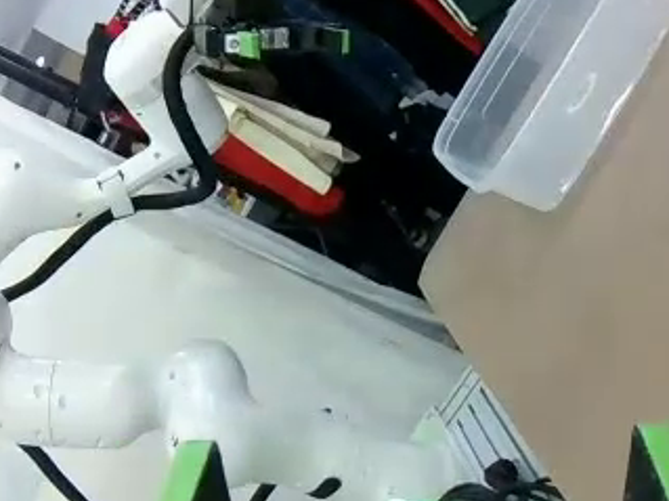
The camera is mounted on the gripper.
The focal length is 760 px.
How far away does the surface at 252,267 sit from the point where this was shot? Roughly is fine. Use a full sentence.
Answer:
The distance between the lens and the surface at 252,267 is 210 cm.
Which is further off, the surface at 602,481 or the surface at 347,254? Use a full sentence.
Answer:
Depth comparison of the surface at 602,481 and the surface at 347,254: the farther is the surface at 347,254.
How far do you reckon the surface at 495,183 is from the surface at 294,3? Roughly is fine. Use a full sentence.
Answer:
The direct distance between the surface at 495,183 and the surface at 294,3 works out to 121 cm.
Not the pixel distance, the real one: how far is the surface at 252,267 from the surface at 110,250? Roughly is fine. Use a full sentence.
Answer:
The distance separating the surface at 252,267 and the surface at 110,250 is roughly 40 cm.
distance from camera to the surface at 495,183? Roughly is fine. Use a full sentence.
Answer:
The range from the camera to the surface at 495,183 is 78 cm.
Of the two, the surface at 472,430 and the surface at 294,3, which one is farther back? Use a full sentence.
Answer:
Of the surface at 472,430 and the surface at 294,3, the one sitting further away is the surface at 294,3.
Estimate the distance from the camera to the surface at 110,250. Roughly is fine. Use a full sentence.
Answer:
The photo places the surface at 110,250 at a depth of 193 cm.
